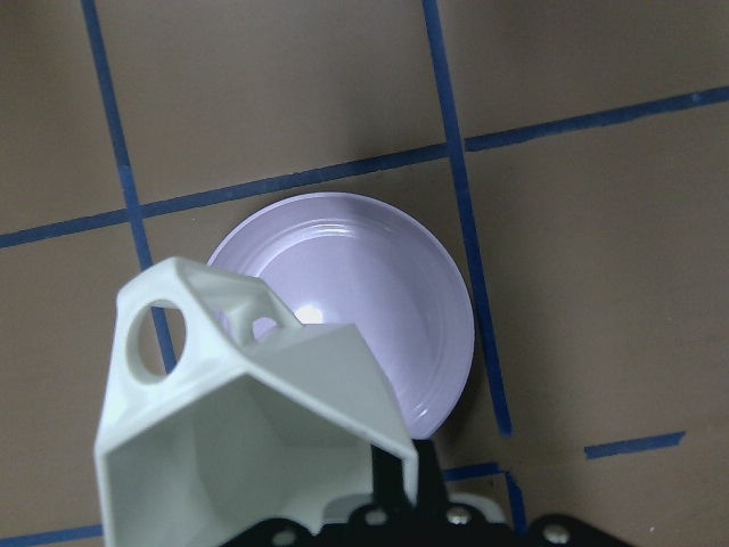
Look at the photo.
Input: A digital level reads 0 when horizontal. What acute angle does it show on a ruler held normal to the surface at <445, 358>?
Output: 65 degrees
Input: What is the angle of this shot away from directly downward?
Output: 7 degrees
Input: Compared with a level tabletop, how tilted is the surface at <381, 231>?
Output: 19 degrees
